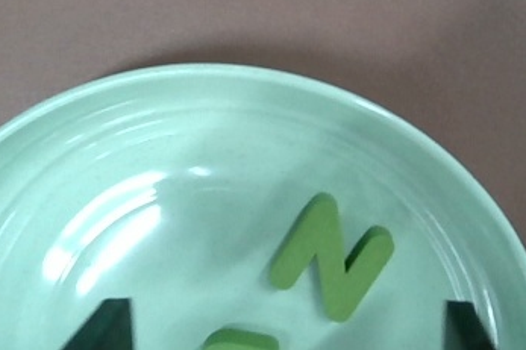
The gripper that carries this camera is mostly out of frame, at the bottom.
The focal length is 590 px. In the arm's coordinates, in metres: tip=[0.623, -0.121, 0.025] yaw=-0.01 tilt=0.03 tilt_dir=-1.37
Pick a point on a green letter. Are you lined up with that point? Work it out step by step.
Green letter: at (314, 235)
Where the gripper would land: (292, 299)
Offset right in the picture ≈ 0.008 m
Offset up in the picture ≈ 0.023 m
Picture right, in the arm's axes = (cos(yaw), sin(yaw)) = (cos(-0.01), sin(-0.01)) = (1.000, -0.010)
Picture up, in the arm's axes = (-sin(yaw), cos(yaw)) = (0.010, 1.000)
Move = offset right × picture right + offset up × picture up = 0.008 × (1.000, -0.010) + 0.023 × (0.010, 1.000) = (0.008, 0.023) m
Target = tip + move = (0.623, -0.121) + (0.008, 0.023) = (0.631, -0.098) m
Length of the move = √(0.008² + 0.023²) = 0.024 m
Lined up (within 0.02 m)? 0.024 ≥ 0.02, so no
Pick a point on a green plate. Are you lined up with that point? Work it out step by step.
Green plate: at (153, 187)
Where the gripper would land: (292, 299)
Offset right in the picture ≈ -0.042 m
Offset up in the picture ≈ 0.039 m
Picture right, in the arm's axes = (cos(yaw), sin(yaw)) = (cos(-0.01), sin(-0.01)) = (1.000, -0.010)
Picture up, in the arm's axes = (-sin(yaw), cos(yaw)) = (0.010, 1.000)
Move = offset right × picture right + offset up × picture up = -0.042 × (1.000, -0.010) + 0.039 × (0.010, 1.000) = (-0.042, 0.039) m
Target = tip + move = (0.623, -0.121) + (-0.042, 0.039) = (0.581, -0.082) m
Length of the move = √((-0.042)² + 0.039²) = 0.057 m
Lined up (within 0.02 m)? 0.057 ≥ 0.02, so no
